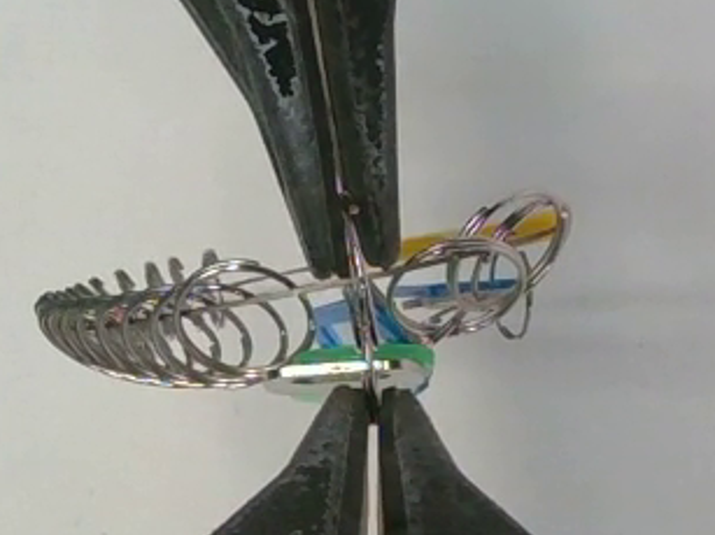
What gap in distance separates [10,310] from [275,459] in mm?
108

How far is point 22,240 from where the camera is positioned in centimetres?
35.2

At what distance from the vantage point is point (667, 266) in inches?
16.50

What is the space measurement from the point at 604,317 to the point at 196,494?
178 mm

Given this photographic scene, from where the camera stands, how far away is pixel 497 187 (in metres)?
0.402

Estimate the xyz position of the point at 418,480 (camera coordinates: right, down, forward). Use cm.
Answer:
(0.7, 2.3, 10.7)

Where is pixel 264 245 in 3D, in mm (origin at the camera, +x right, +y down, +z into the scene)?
(-34, -8, 375)

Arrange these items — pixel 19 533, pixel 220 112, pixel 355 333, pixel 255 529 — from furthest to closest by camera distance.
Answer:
pixel 220 112 → pixel 19 533 → pixel 355 333 → pixel 255 529

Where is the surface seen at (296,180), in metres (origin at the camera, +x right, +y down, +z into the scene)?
(-0.008, -0.012, 0.135)

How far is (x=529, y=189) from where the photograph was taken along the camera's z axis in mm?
406

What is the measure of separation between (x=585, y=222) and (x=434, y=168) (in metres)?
0.069

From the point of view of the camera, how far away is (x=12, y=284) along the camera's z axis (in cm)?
35.0

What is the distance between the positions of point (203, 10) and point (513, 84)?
272 mm

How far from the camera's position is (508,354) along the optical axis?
395 millimetres

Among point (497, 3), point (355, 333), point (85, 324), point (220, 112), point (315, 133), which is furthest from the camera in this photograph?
point (497, 3)

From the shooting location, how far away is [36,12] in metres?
0.361

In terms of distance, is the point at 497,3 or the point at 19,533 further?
the point at 497,3

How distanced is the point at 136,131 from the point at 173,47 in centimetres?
3.5

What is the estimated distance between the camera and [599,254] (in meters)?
0.412

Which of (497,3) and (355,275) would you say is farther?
(497,3)

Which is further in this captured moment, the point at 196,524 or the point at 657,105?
the point at 657,105

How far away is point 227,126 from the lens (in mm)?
376

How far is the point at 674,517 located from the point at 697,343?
7.4 centimetres
